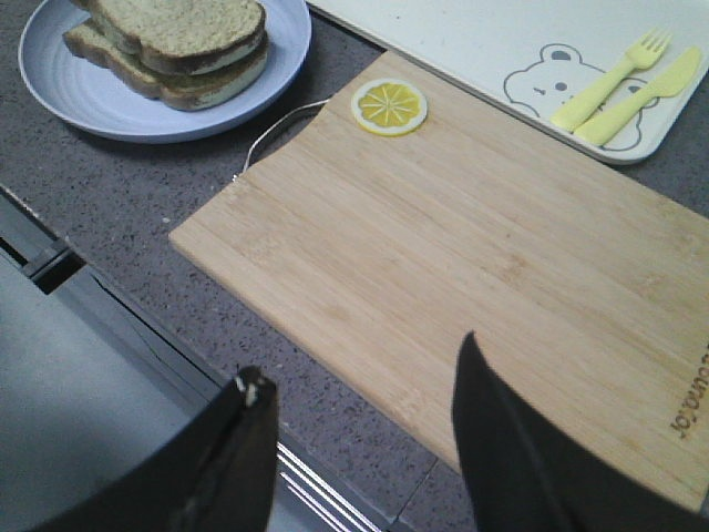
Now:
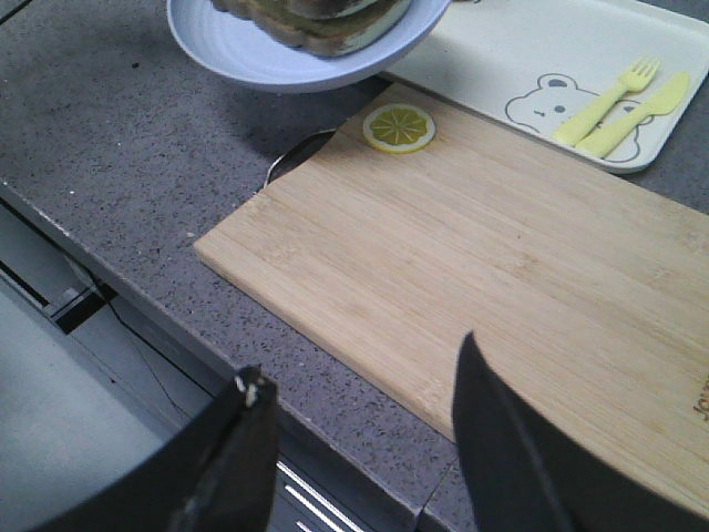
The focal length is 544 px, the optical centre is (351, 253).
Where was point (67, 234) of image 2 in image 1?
[36, 216]
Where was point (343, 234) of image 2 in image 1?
[327, 227]
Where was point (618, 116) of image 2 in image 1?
[622, 98]
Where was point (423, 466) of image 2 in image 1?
[399, 474]
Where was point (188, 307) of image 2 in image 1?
[164, 301]
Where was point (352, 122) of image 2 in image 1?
[340, 98]
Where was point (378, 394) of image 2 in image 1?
[357, 399]
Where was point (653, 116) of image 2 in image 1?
[658, 99]
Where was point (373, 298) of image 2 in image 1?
[355, 300]
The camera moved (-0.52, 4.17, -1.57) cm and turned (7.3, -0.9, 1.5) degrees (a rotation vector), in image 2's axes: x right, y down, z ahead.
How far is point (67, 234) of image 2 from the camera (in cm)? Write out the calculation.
In image 1: (36, 216)
Lens distortion: small
Without the rotation = (36, 216) rotated by (-7.3, 0.9, -1.5) degrees = (47, 294)
Shift in y = 294 - 234 = 60 px
Pixels from centre = 294 - 253 = 41 px
Depth = (focal length * move down - pixels from centre * move ahead) / shift = (544 * 4.17 - 41 * (-1.57)) / 60 = (2268.48 - (-64.37)) / 60 = 2332.85 / 60 = 38.9 cm
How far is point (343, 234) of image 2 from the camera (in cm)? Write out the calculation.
In image 1: (327, 227)
Lens distortion: small
Without the rotation = (327, 227) rotated by (-7.3, 0.9, -1.5) degrees = (336, 297)
Shift in y = 297 - 234 = 63 px
Pixels from centre = 297 - 253 = 44 px
Depth = (focal length * move down - pixels from centre * move ahead) / shift = (544 * 4.17 - 44 * (-1.57)) / 63 = (2268.48 - (-69.08)) / 63 = 2337.56 / 63 = 37.1 cm
